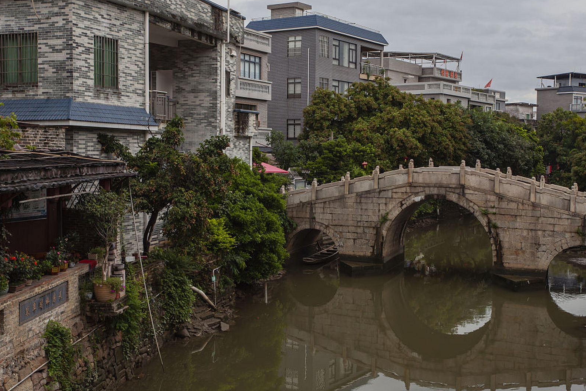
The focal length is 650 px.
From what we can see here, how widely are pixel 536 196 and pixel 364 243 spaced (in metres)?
6.65

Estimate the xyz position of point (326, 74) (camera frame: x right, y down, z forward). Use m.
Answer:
(1.91, -6.89, 37.00)

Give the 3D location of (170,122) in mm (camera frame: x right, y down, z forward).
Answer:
(-3035, -1810, 16225)

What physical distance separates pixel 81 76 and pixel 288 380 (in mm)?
8756

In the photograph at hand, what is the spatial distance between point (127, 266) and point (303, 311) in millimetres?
8611

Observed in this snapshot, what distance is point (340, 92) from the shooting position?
3794 centimetres

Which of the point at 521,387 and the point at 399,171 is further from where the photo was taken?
the point at 399,171

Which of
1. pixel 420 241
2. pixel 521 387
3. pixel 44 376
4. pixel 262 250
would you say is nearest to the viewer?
pixel 44 376

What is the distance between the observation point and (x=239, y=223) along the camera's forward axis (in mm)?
19006

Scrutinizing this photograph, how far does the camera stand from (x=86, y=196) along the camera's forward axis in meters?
12.5

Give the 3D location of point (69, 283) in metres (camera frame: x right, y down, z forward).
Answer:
(-3.96, 1.57, 11.68)

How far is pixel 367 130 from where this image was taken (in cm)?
3060

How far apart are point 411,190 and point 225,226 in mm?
8515

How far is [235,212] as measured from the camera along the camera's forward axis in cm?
1885

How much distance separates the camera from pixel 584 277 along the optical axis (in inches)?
977

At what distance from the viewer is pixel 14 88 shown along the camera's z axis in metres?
15.8

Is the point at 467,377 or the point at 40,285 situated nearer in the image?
the point at 40,285

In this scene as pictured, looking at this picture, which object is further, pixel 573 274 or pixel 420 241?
pixel 420 241

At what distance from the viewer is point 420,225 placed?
36.1 metres

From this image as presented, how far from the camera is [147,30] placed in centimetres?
1719

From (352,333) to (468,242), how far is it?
15.3 meters

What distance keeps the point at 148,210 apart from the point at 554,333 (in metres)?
12.1

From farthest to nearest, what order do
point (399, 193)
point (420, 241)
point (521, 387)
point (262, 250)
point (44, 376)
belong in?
point (420, 241)
point (399, 193)
point (262, 250)
point (521, 387)
point (44, 376)
